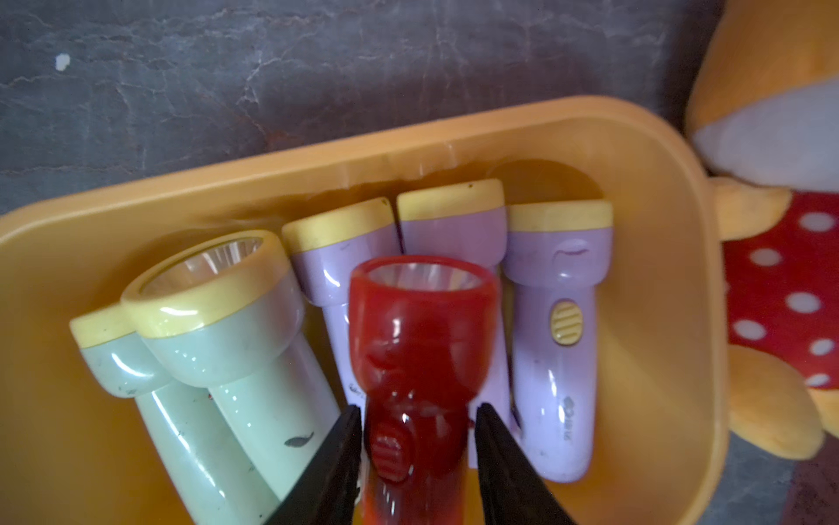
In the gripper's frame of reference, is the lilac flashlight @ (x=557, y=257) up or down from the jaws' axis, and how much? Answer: 3.6 centimetres up
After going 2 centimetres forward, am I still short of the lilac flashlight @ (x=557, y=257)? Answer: yes
